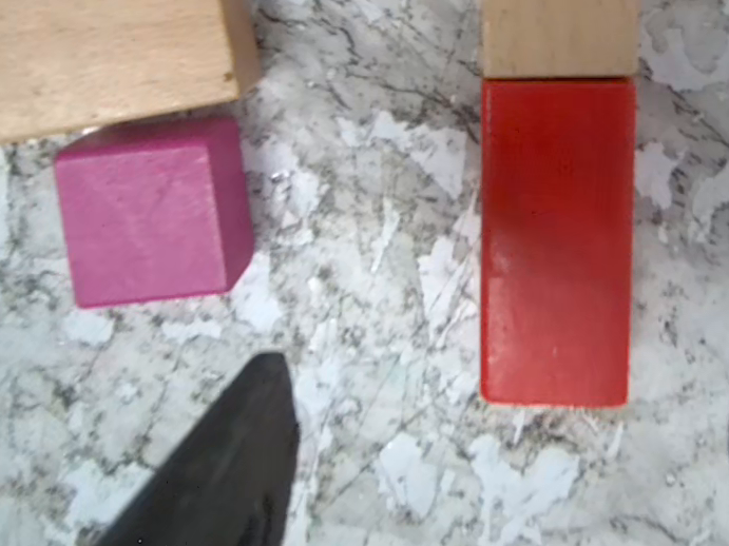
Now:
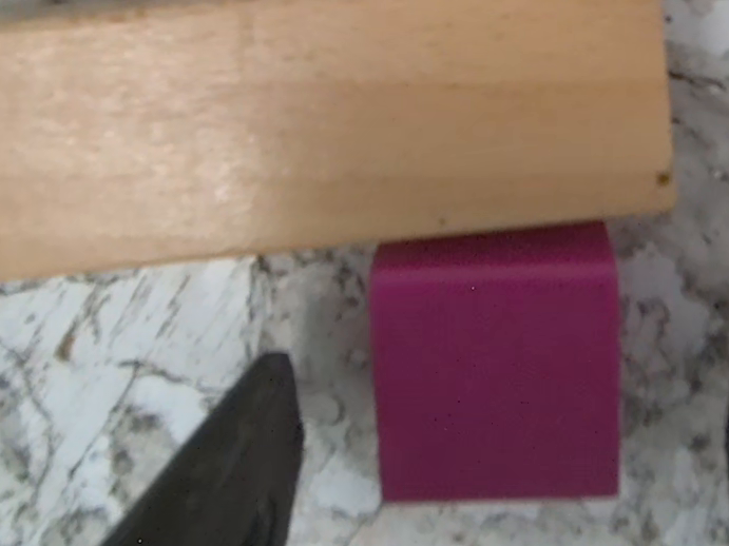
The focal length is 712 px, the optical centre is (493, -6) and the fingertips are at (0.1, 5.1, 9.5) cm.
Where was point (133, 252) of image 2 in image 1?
out of view
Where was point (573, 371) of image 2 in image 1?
[195, 215]
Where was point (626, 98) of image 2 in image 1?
[197, 28]
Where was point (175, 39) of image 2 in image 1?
out of view
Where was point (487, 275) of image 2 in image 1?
[129, 150]
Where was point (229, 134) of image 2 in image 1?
out of view
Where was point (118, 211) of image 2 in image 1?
out of view
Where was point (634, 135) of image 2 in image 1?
[204, 50]
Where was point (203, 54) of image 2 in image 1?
out of view
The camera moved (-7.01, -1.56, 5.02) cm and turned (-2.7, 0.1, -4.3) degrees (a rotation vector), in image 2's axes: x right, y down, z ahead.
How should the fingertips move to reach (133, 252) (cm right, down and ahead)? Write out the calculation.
Same point in image 1: out of view, so can't triangulate
Depth: about 8.5 cm
Right of the camera: about -4.3 cm
Down from the camera: about 2.9 cm
Offset = (right, down, depth) - fingertips = (-4.3, 2.9, 8.5) - (0.1, 5.1, 9.5) = (-4.4, -2.2, -1.0) cm
Between the fingers? no
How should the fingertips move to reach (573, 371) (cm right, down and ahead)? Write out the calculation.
Same point in image 1: (195, 215)
Lens distortion: small
Without the rotation = (195, 215) rotated by (2.7, -0.1, 4.3) degrees = (183, 156)
Parallax in x = 183 - 573 = -390 px
Pixels from centre = 183 - 493 = -310 px
Depth = (focal length * move right - pixels from centre * move ahead) / parallax = (712 * (-7.01) - (-310) * 5.02) / (-390) = (-4991.12 - (-1556.2)) / (-390) = -3434.92 / (-390) = 8.8 cm
Right of the camera: about 1.0 cm
Down from the camera: about 4.3 cm
Offset = (right, down, depth) - fingertips = (1.0, 4.3, 8.8) - (0.1, 5.1, 9.5) = (0.9, -0.8, -0.7) cm
Between the fingers? yes
